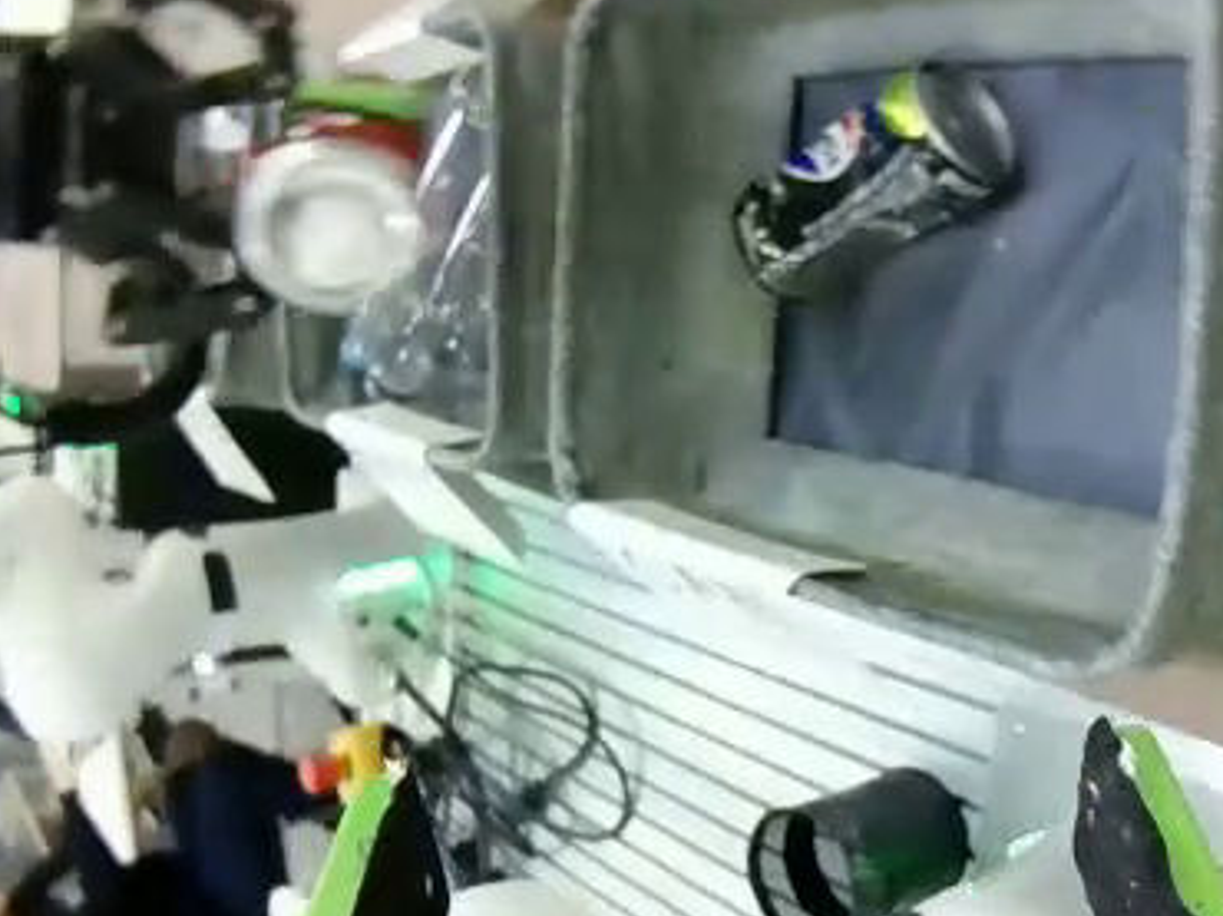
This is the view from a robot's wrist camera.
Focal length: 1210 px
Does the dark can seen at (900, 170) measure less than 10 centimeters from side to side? Yes
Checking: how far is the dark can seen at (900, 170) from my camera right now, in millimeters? 425
